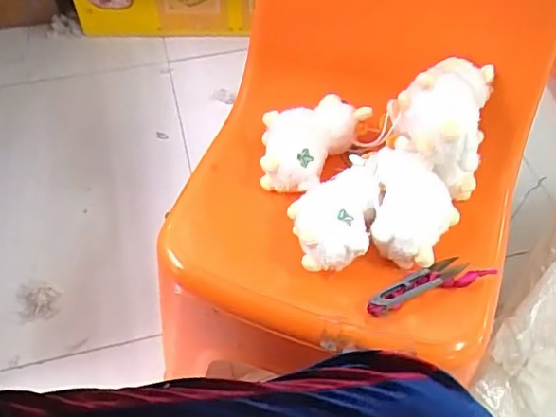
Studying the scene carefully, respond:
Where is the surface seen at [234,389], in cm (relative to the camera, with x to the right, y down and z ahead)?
(-2.7, 11.4, 35.2)

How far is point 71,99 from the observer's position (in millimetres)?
1088

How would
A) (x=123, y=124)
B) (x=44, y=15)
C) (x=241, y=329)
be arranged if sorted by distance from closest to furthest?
(x=241, y=329), (x=123, y=124), (x=44, y=15)

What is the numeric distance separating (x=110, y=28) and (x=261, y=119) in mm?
727

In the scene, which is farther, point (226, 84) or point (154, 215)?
point (226, 84)

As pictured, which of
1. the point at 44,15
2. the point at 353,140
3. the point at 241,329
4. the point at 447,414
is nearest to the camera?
the point at 447,414

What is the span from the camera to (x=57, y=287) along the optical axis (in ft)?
2.821

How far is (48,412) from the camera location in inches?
13.61

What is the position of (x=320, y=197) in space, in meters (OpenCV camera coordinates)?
(0.041, -0.010, 0.533)

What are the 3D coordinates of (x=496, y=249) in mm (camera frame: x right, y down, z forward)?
(235, 44, 602)

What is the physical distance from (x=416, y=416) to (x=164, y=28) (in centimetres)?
104.9

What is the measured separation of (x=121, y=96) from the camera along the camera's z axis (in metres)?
1.091

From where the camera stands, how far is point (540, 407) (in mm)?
553

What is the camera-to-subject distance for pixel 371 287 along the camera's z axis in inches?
20.17

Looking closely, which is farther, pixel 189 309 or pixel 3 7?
pixel 3 7

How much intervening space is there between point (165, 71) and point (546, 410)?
0.894 metres

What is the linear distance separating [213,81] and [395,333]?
2.509 ft

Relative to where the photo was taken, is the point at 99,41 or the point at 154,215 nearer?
the point at 154,215

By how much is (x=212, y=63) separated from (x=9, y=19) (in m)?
0.407

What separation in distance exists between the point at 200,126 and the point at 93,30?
307 mm

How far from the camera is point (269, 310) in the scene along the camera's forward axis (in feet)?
1.630

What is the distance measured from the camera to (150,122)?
1.042m

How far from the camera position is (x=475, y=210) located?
58.6cm
